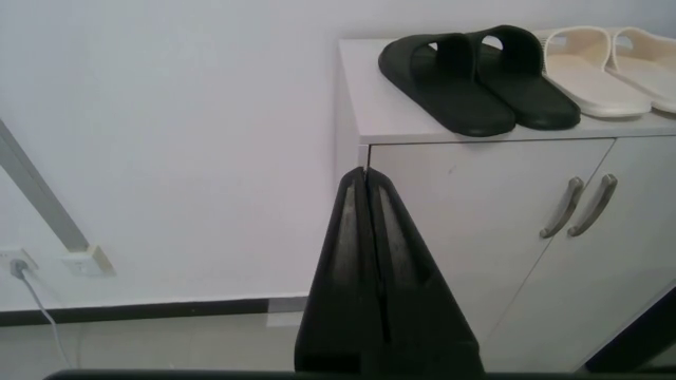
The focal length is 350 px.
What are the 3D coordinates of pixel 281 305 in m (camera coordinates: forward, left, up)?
(0.819, 0.126, -0.266)

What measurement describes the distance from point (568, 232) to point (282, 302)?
0.620 metres

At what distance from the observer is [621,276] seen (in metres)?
0.449

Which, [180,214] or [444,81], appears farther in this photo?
[180,214]

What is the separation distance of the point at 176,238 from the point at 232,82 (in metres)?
0.338

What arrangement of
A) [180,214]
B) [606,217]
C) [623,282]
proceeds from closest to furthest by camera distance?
[606,217] < [623,282] < [180,214]

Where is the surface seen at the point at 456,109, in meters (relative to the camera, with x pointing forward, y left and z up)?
(0.281, -0.101, 0.070)

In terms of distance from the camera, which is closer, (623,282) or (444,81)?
(444,81)

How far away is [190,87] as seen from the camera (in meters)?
0.478

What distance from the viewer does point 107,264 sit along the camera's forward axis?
0.686 metres

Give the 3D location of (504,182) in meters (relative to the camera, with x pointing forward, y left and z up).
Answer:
(0.315, -0.157, 0.011)

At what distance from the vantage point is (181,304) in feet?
2.563

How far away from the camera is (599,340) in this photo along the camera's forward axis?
584 mm

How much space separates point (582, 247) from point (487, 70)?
0.240 metres

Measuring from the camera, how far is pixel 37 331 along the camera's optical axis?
0.785 metres

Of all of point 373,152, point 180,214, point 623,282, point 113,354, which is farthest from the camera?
point 113,354

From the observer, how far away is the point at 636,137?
300 millimetres

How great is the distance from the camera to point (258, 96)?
1.625 ft

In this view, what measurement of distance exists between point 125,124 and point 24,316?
60.6cm

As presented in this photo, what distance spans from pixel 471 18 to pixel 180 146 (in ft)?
1.518

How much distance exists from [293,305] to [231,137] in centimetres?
46.3

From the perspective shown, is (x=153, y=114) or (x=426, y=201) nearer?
(x=426, y=201)

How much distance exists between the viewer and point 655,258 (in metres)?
0.431
